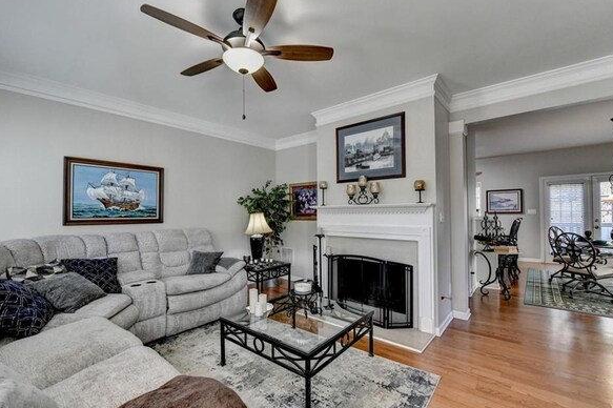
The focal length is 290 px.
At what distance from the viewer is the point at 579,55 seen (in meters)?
2.62

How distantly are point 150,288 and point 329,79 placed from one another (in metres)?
2.71

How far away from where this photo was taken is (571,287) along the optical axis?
15.0 feet

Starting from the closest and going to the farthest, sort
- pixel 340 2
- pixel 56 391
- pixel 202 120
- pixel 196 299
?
pixel 56 391 < pixel 340 2 < pixel 196 299 < pixel 202 120

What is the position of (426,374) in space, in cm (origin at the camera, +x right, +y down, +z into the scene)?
(94, 134, 225)

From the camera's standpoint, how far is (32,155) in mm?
2844

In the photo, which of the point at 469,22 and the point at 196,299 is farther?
the point at 196,299

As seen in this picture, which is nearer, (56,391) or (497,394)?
(56,391)

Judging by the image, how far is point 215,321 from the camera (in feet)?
10.5

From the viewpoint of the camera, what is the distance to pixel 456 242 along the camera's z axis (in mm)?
3510

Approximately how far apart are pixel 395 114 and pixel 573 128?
404 cm

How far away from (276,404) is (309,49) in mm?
2386

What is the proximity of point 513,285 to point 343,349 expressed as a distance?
4.32m

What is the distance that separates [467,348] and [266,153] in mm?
4055

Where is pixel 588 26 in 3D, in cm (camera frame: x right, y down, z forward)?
(210, -132, 224)

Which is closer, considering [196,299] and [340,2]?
[340,2]

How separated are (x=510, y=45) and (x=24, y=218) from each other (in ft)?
15.5

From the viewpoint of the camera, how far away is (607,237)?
6462mm

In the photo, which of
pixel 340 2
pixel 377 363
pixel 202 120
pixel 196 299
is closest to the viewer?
pixel 340 2

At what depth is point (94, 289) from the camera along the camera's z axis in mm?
2381

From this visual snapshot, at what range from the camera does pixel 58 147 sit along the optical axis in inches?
118

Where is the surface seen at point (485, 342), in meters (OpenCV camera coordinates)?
(1.74, 1.35, 2.82)

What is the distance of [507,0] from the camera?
6.39 ft
